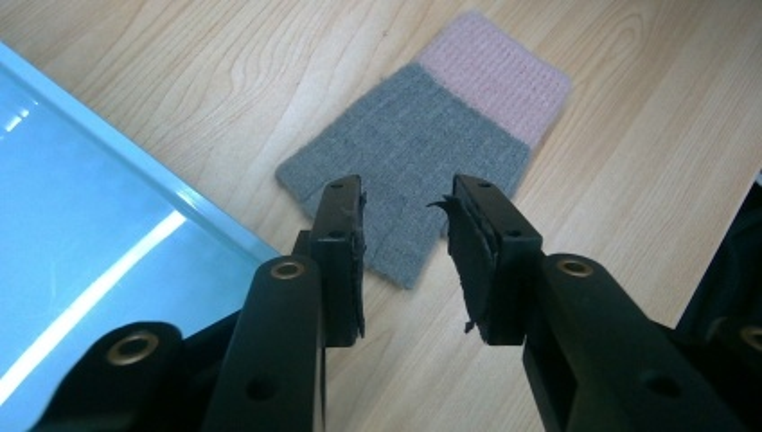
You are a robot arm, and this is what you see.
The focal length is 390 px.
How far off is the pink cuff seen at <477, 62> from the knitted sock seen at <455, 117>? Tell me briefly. About 1.4in, straight-line.
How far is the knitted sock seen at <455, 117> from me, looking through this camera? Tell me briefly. Somewhere near 8.5in.
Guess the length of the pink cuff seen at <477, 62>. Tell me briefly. 3.2in end to end.
